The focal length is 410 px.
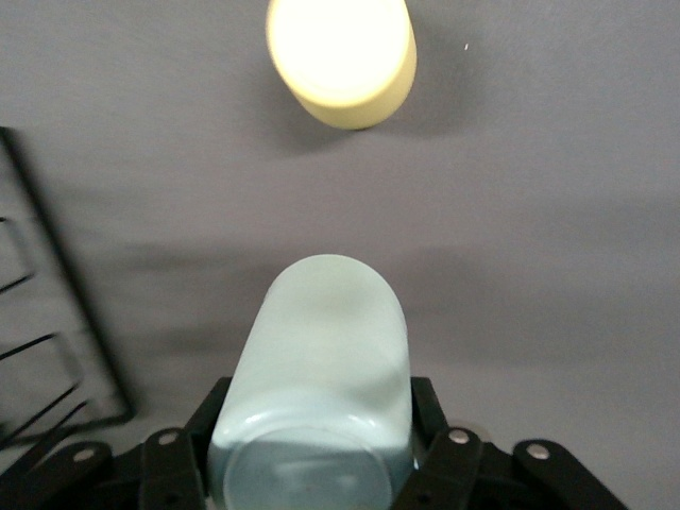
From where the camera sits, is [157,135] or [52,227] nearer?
[157,135]

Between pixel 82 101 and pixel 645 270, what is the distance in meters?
0.376

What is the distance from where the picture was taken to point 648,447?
1.015ft

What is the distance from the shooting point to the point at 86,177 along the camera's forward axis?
0.268 m

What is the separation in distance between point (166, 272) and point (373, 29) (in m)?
0.212

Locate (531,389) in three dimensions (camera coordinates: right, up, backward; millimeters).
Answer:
(139, -97, -299)

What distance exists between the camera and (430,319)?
28.6 centimetres

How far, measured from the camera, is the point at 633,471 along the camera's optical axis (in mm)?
317

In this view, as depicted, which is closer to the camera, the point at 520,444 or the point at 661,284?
the point at 520,444

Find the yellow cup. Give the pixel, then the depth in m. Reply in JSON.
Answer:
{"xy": [341, 58], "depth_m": 0.159}

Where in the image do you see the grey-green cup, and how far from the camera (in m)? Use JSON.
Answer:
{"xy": [319, 362], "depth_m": 0.121}

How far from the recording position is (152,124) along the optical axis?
255mm

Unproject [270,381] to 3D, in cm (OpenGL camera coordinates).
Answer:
(-2.1, -3.6, -11.7)

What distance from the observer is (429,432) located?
0.120 m

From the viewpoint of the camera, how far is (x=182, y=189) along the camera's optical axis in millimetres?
267

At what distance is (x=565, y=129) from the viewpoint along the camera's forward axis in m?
0.243

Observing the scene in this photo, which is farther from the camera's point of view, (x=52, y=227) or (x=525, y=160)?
(x=52, y=227)

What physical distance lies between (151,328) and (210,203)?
108mm

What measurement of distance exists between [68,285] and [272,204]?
6.40 inches
